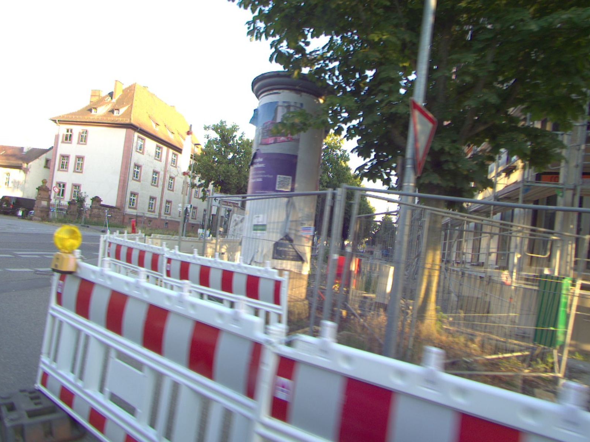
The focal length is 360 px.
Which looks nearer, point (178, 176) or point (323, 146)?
point (323, 146)

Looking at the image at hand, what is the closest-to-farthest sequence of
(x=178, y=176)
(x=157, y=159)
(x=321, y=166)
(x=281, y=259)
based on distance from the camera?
1. (x=281, y=259)
2. (x=321, y=166)
3. (x=157, y=159)
4. (x=178, y=176)

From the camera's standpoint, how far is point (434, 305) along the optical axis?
5221 millimetres

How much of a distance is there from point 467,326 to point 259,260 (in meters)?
6.38

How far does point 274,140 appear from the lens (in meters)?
6.58

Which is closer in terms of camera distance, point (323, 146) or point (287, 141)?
point (287, 141)

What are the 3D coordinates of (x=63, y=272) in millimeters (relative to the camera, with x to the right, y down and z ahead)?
(-5522, 1174, 8569)

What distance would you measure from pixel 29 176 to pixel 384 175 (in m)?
52.9

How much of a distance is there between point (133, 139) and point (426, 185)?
43538 mm

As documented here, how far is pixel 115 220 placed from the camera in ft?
133

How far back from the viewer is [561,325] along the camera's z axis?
4986mm

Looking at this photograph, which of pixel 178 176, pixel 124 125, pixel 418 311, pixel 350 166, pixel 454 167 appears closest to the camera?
pixel 454 167

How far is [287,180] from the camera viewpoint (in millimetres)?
6459

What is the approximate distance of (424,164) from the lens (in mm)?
4167

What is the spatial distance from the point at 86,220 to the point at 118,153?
1021cm

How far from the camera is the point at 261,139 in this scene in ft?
22.0

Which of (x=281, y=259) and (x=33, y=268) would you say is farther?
(x=33, y=268)

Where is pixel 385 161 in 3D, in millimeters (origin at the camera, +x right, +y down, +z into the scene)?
(1472, -937, 5986)

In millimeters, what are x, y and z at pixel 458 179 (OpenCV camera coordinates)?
(2333, -564, 5258)

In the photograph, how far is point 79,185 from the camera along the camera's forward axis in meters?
43.2

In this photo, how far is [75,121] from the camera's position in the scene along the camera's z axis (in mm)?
43239

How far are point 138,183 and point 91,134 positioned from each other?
7.66m

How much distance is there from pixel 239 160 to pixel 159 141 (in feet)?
48.6
